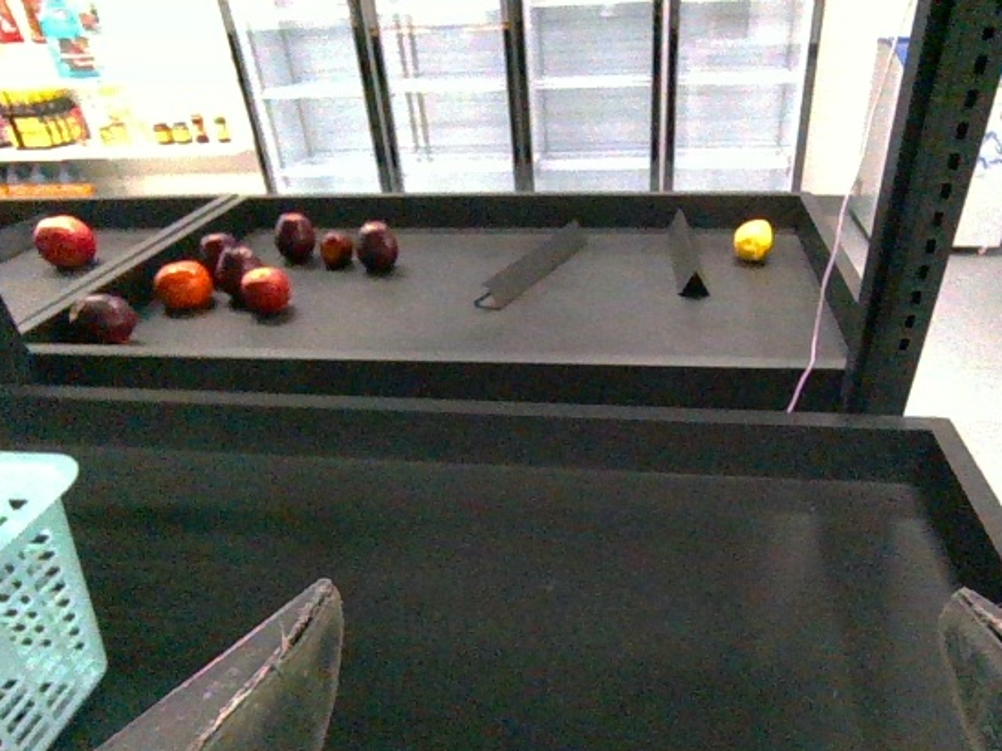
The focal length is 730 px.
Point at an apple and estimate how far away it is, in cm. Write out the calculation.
Location: (65, 242)
Endpoints: (65, 215), (65, 268)
Apparent size = 268 - 215 = 53 px
Actual size: about 10.6 cm
Distance = focal length * actual size / apparent size = 730 * 10.6 / 53 = 146.0 cm
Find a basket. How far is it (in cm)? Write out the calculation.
Location: (50, 651)
Endpoints: (50, 455), (50, 744)
Apparent size = 744 - 455 = 289 px
Actual size: about 20.8 cm
Distance = focal length * actual size / apparent size = 730 * 20.8 / 289 = 52.5 cm
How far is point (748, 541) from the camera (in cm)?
71.8
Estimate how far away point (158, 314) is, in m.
1.214
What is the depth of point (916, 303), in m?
0.712
